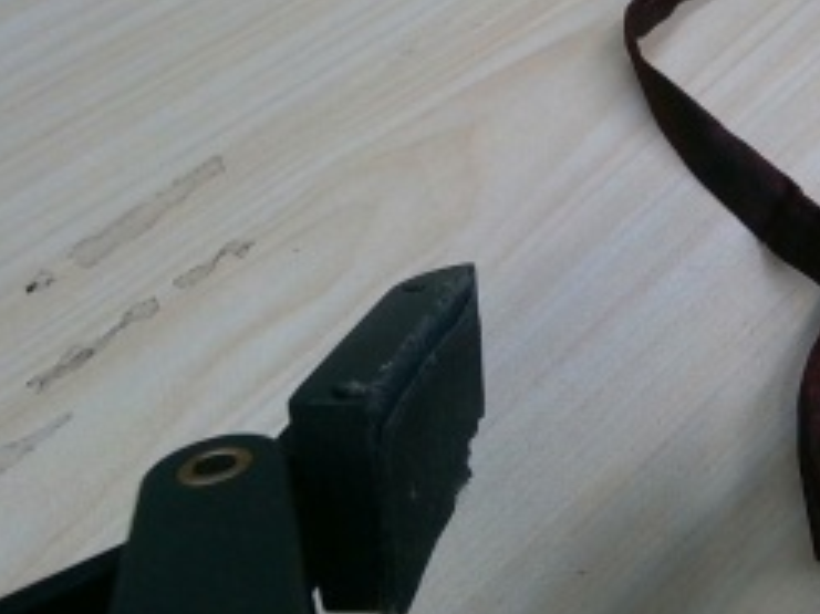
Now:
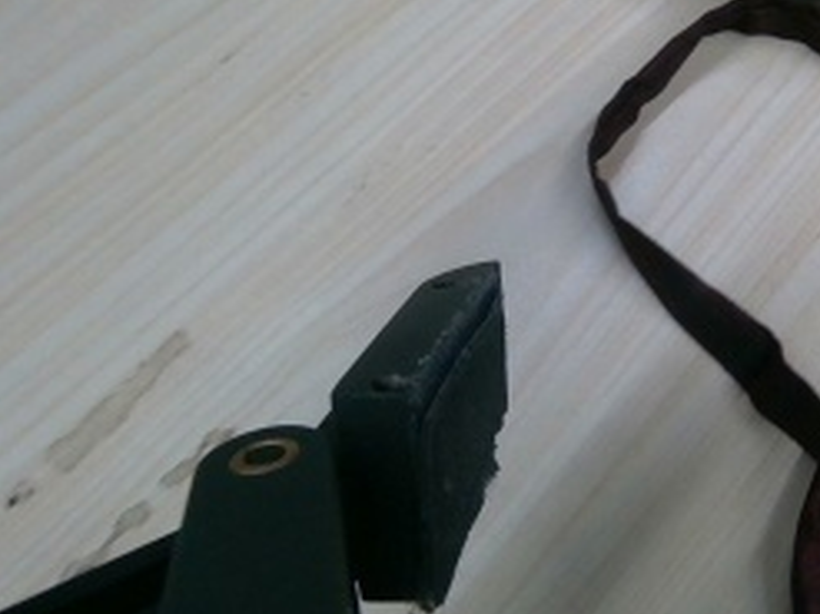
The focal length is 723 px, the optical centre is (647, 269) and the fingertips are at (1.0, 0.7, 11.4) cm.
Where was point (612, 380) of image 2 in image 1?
[630, 223]
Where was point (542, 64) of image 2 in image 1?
out of view
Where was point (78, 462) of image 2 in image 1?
[99, 260]
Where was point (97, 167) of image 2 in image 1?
[168, 23]
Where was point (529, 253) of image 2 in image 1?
[560, 113]
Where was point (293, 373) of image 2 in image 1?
[320, 197]
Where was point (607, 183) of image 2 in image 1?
[645, 58]
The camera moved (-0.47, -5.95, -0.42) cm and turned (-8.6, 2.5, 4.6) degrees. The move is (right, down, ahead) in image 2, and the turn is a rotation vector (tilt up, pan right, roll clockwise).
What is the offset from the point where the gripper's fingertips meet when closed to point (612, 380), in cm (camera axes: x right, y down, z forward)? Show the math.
Match in image 1: (630, 223)
Lens distortion: small
Without the rotation = (630, 223) rotated by (8.6, -2.5, -4.6) degrees = (590, 115)
Disparity in y = 115 − 380 = -265 px
Pixels from centre = 115 − 269 = -154 px
Depth = (focal length × move down − pixels from centre × move ahead) ÷ disparity = (723 × (-5.95) − (-154) × (-0.42)) ÷ (-265) = (-4301.85 − 64.68) ÷ (-265) = -4366.53 ÷ (-265) = 16.5 cm
Right of the camera = (x − centre x) × depth ÷ focal length = (612 − 647) × 16.5 ÷ 723 = -0.8 cm
Down from the camera = (y − centre y) × depth ÷ focal length = (380 − 269) × 16.5 ÷ 723 = 2.5 cm
Offset = (right, down, depth) − fingertips = (-0.8, 2.5, 16.5) − (1.0, 0.7, 11.4) = (-1.8, 1.8, 5.1) cm
Between the fingers? no
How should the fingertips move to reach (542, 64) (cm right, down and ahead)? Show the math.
Match in image 1: out of view, so can't triangulate
Depth ≈ 19.4 cm
Right of the camera = (x − centre x) × depth ÷ focal length = (542 − 647) × 19.4 ÷ 723 = -2.8 cm
Down from the camera = (y − centre y) × depth ÷ focal length = (64 − 269) × 19.4 ÷ 723 = -5.5 cm
Offset = (right, down, depth) − fingertips = (-2.8, -5.5, 19.4) − (1.0, 0.7, 11.4) = (-3.8, -6.2, 8.0) cm
Between the fingers? no
